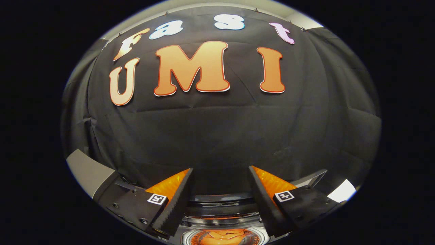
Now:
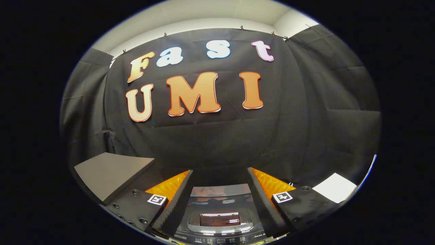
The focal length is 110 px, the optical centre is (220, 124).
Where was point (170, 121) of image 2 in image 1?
[157, 104]
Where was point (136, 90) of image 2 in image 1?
[119, 68]
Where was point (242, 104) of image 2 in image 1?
[260, 85]
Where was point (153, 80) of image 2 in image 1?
[141, 53]
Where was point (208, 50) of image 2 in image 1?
[216, 22]
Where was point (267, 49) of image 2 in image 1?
[287, 32]
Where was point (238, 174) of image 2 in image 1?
[241, 175]
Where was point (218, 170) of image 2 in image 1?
[218, 171]
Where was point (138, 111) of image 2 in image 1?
[119, 93]
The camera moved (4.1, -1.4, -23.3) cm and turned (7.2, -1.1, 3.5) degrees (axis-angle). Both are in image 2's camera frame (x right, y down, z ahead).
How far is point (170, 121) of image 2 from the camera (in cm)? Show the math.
In image 1: (157, 104)
Lens distortion: too large to triangulate
Estimated depth ≈ 73.8 cm
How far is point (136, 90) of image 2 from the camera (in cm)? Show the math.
In image 1: (119, 68)
Lens distortion: too large to triangulate
Estimated depth ≈ 66.8 cm
